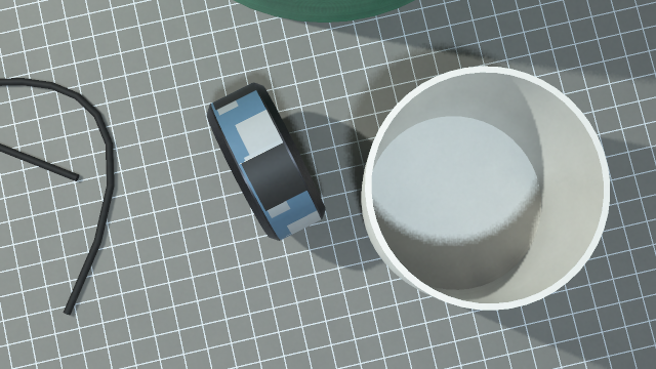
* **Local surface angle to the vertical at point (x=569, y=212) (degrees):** 1
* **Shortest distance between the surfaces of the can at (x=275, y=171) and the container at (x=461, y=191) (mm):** 20
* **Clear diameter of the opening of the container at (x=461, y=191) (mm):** 110
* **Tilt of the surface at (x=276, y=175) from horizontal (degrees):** 19
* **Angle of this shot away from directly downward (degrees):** 6
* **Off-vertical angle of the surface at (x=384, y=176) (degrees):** 90
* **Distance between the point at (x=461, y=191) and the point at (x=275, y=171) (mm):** 131
